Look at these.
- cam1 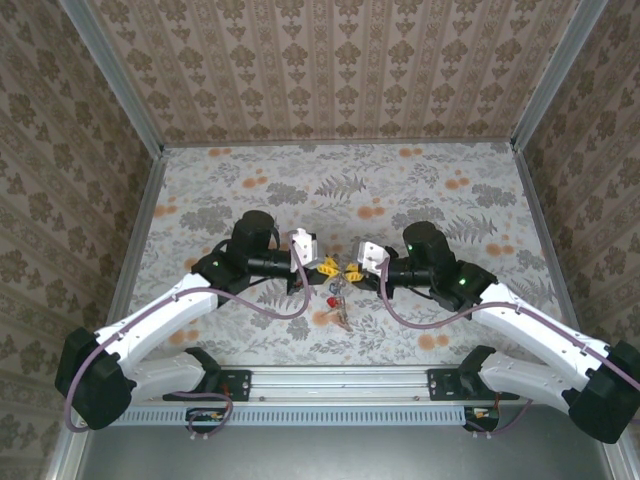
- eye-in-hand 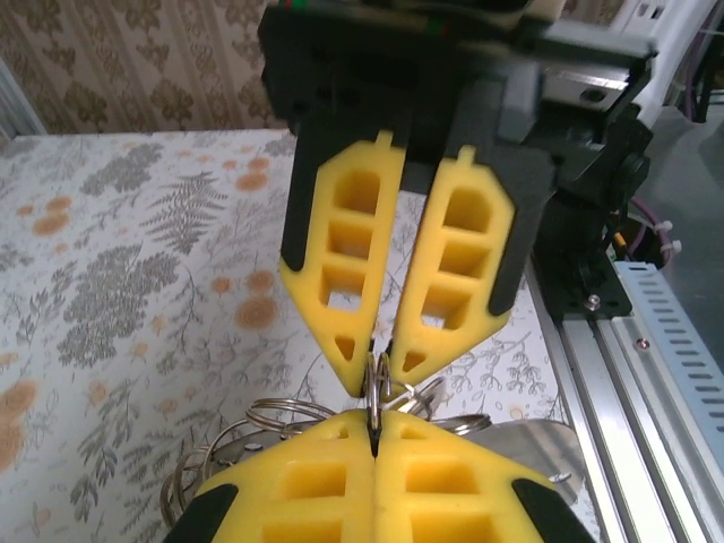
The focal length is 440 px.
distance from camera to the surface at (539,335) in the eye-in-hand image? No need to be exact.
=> Looks like 15 inches.
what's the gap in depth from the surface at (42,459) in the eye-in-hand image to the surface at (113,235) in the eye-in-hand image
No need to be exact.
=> Depth difference is 7 inches.
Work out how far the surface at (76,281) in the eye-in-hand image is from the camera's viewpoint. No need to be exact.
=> About 18 inches from the camera.
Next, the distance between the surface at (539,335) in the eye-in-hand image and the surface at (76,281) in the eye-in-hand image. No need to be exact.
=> The distance is about 18 inches.
